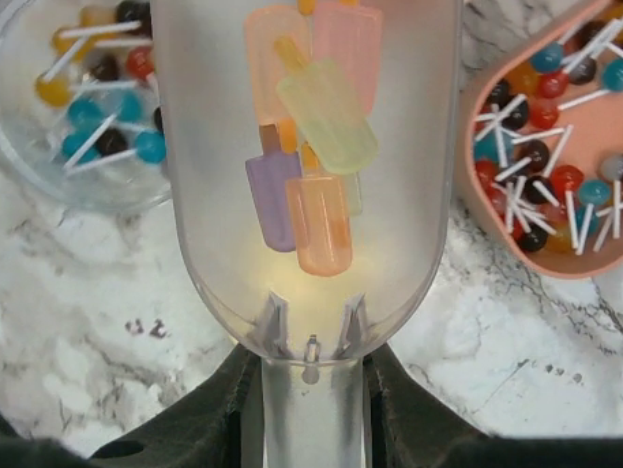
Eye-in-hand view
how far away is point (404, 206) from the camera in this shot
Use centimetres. 12.4 centimetres from the camera.
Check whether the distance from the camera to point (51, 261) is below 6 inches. No.
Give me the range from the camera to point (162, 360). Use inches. Roughly 10.9 inches from the viewpoint.
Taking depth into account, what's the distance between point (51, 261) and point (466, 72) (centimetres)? Somewhere around 21.8 centimetres.
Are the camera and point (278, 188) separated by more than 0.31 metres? No.
